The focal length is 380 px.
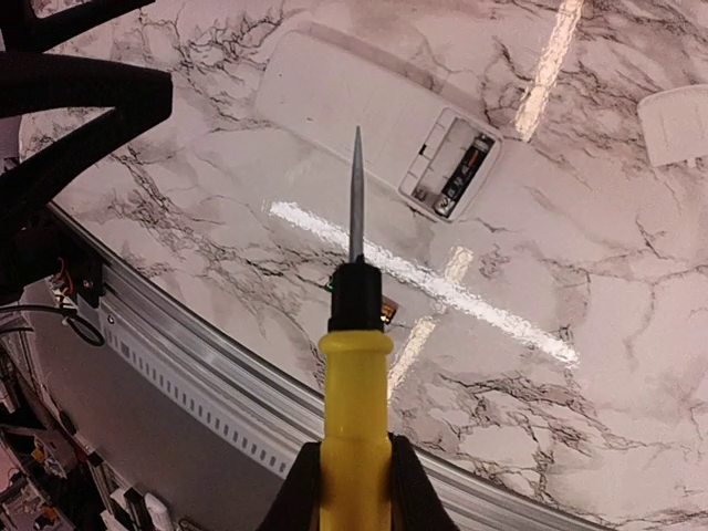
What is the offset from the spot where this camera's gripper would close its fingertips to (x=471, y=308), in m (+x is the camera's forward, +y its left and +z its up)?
(0.111, -0.069, 0.026)

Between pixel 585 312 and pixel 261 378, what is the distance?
0.236m

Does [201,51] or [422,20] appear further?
[201,51]

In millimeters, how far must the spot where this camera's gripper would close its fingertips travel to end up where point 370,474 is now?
20

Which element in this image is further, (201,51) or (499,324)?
(201,51)

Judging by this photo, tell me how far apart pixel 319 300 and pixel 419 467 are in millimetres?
173

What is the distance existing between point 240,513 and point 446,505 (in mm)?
272

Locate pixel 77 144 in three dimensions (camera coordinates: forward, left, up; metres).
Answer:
(0.086, 0.076, 0.034)

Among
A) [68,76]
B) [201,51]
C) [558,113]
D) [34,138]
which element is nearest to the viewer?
[68,76]

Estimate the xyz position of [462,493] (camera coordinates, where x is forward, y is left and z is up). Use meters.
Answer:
(0.250, -0.091, -0.179)

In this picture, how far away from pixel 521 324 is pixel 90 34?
0.429 meters

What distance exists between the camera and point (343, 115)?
0.181 meters

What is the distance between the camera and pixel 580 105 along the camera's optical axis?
151 millimetres

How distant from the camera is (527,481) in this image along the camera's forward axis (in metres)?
0.224

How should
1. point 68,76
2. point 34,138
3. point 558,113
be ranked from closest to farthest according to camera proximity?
point 68,76 → point 558,113 → point 34,138

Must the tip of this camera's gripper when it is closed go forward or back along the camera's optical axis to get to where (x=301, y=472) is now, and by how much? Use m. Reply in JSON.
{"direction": "back", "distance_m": 0.020}

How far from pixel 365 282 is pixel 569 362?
0.542 ft

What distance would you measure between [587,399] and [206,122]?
306mm

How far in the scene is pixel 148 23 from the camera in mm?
232

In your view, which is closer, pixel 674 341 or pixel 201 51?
pixel 674 341

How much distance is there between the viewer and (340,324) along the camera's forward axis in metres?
0.091

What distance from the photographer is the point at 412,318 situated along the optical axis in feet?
0.727

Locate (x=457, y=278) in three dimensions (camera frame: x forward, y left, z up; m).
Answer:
(0.203, -0.061, -0.008)

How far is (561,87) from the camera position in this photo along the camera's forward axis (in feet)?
0.497

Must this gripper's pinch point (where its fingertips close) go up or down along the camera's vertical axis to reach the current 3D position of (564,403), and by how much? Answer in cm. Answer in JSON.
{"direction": "down", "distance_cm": 3.5}

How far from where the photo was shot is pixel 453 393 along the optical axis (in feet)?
0.742

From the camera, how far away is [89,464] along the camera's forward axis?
550mm
